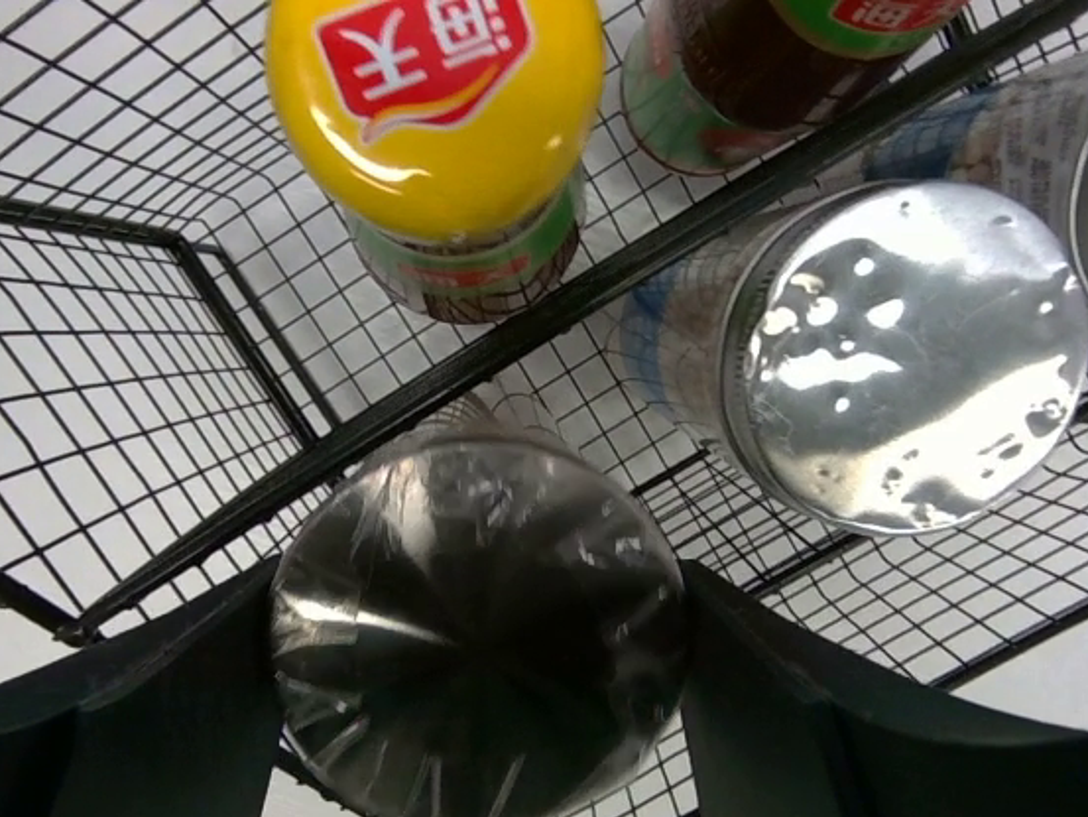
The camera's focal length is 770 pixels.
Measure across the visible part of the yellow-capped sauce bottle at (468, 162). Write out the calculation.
Physical size ~ 2.9 cm
Opposite edges: (302, 162), (581, 162)
Size in pixels = 581 - 302 = 279 px
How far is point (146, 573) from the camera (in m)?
0.115
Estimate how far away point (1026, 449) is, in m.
0.121
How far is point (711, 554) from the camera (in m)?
0.318
